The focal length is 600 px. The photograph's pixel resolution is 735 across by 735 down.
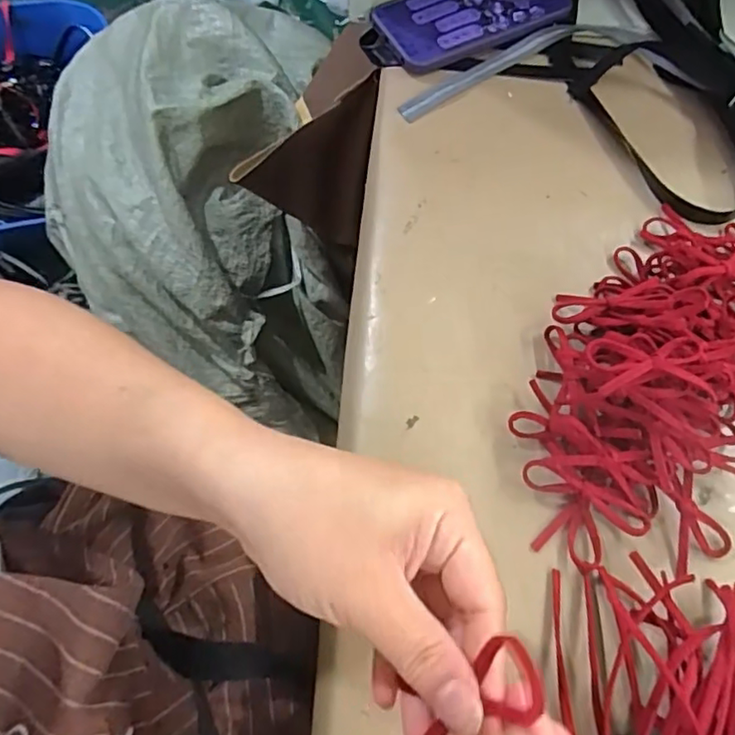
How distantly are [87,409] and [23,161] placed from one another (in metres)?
1.065

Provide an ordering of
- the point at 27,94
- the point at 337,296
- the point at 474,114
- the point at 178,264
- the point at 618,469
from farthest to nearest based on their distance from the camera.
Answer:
the point at 27,94 → the point at 337,296 → the point at 178,264 → the point at 474,114 → the point at 618,469

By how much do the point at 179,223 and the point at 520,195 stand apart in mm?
471

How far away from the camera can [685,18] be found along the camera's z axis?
44.6 centimetres

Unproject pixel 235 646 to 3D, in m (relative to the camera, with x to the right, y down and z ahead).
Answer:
(-0.068, 0.148, 0.356)

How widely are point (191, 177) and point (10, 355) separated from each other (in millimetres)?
539

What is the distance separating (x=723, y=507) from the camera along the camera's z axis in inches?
13.53

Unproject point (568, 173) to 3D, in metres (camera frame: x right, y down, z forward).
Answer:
(0.155, -0.150, 0.429)

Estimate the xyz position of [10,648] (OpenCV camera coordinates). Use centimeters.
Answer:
(-14.0, 10.9, 27.2)

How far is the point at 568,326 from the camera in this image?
375mm

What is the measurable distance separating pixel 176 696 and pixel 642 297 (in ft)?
1.119

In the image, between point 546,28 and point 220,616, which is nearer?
point 220,616

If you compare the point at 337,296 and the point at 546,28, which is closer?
the point at 546,28

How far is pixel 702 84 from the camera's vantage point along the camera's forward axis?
1.456ft

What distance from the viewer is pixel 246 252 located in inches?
30.92

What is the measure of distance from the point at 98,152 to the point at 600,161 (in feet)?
2.186

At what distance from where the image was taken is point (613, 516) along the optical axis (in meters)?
0.329

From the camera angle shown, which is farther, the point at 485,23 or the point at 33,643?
the point at 485,23

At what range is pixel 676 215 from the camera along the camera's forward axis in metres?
0.407

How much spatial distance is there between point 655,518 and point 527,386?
103 mm

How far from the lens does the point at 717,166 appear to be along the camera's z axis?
0.426 m

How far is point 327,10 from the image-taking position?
147.2cm

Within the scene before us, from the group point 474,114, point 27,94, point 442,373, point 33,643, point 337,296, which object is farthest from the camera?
point 27,94
